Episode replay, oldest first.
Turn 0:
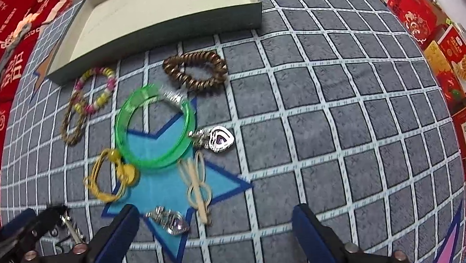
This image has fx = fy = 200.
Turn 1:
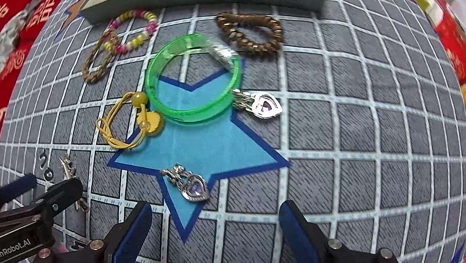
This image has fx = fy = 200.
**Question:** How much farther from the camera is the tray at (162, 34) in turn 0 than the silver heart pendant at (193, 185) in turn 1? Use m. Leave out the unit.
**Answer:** 0.043

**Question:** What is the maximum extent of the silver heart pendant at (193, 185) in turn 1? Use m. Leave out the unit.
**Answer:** 0.032

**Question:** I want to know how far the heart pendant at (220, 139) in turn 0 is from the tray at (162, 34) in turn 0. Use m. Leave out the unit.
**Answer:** 0.126

